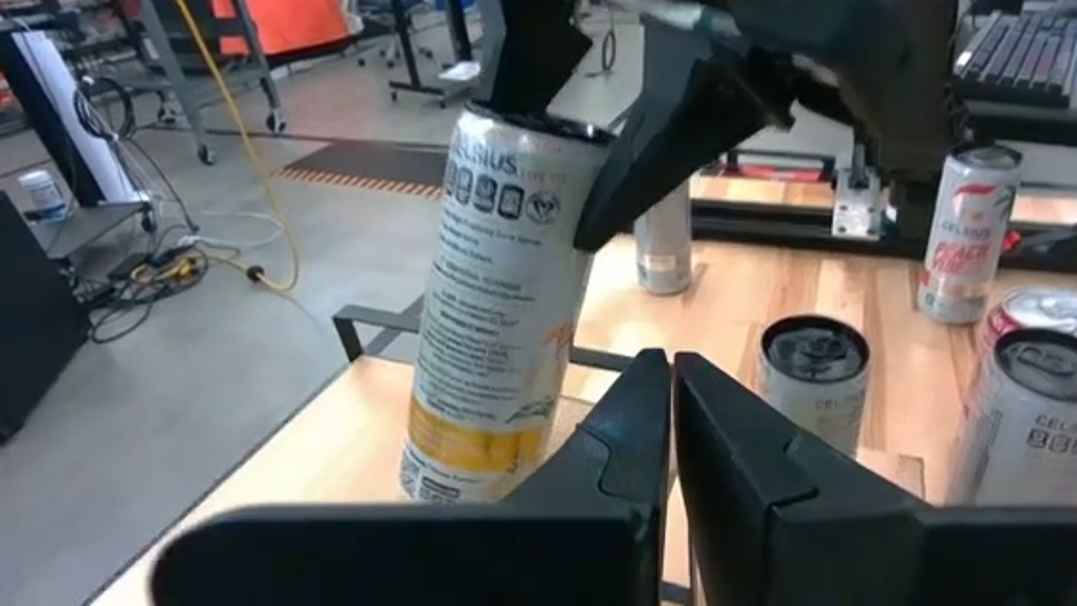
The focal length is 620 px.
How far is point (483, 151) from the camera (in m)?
0.190
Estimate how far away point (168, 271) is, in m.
2.487
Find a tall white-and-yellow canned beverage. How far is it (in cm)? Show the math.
Position in the image: (483, 282)
Edges: (425, 298), (574, 323)
Size in pixels = √((574 − 425)² + (323 − 298)²) = 151 px
Real size ≈ 5.2 cm
Depth = focal length × real size / size in pixels = 620 × 5.2 / 151 = 21.4 cm
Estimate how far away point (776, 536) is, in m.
0.057
